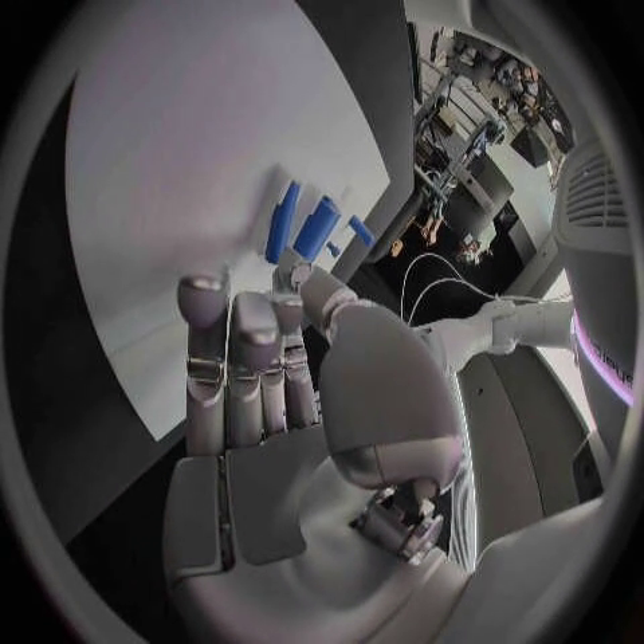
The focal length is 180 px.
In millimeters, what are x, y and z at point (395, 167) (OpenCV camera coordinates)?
(138, -220, 258)

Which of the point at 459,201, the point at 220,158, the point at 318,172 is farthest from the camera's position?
the point at 459,201

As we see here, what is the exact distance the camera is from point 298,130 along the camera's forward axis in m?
0.091

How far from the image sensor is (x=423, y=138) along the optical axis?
2.941ft

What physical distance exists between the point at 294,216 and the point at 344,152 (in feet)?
0.224

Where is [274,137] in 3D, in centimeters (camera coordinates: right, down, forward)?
(-2.5, -8.7, 8.3)

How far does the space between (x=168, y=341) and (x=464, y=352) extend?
524 millimetres

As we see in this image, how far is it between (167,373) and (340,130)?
0.239m

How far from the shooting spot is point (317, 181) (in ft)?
0.473

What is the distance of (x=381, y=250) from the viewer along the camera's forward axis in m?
1.452

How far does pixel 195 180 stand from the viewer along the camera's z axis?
0.066m

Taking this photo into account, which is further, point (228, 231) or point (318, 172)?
point (318, 172)

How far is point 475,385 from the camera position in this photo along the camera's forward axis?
1876mm

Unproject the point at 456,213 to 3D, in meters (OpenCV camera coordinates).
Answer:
(0.941, -0.583, 0.919)

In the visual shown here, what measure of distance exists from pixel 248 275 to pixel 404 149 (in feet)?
0.973

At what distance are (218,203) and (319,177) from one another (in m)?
0.095

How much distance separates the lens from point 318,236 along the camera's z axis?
0.151 meters

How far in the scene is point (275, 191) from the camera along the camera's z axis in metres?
0.117

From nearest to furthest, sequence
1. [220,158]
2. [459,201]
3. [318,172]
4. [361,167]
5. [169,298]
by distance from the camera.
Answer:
[220,158] → [169,298] → [318,172] → [361,167] → [459,201]

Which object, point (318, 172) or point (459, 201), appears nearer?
point (318, 172)

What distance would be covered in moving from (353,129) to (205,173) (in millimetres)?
128

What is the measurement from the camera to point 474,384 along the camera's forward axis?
191.6 centimetres

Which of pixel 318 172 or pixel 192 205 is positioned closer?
pixel 192 205
